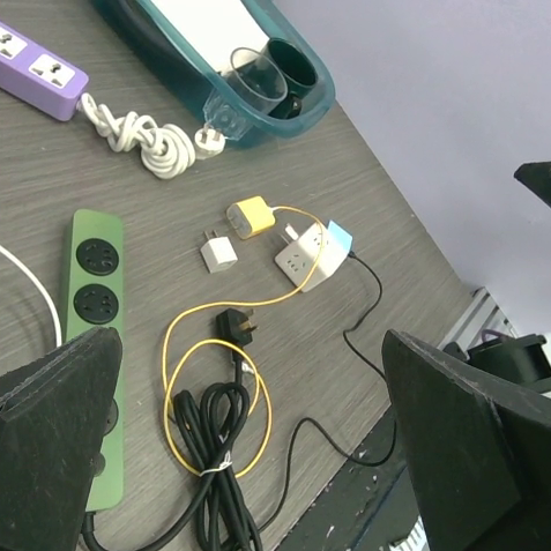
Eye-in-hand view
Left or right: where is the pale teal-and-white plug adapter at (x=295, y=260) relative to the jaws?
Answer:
Right.
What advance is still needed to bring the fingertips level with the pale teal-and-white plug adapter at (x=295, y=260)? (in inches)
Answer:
Roughly 10.9 inches.
